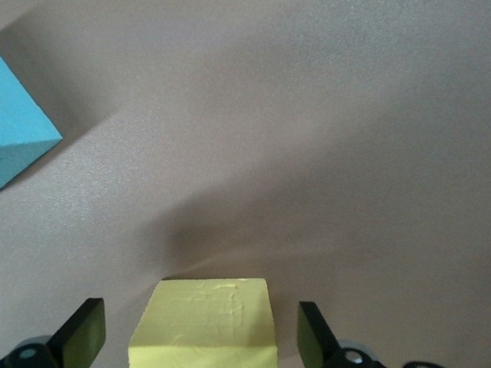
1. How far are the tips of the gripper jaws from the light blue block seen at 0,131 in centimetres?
12.3 cm
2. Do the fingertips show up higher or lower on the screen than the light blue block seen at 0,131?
Lower
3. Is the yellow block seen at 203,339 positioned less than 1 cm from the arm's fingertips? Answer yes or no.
No
